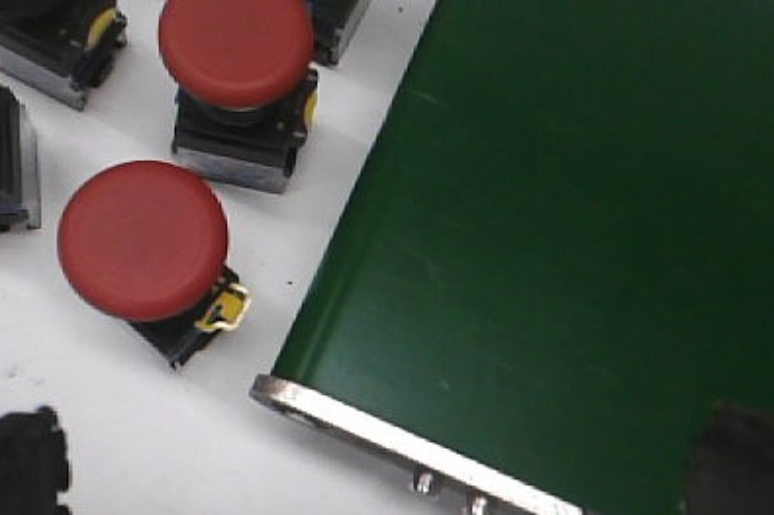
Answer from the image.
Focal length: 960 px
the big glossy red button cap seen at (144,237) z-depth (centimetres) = 22.1
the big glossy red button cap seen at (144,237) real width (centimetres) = 3.7
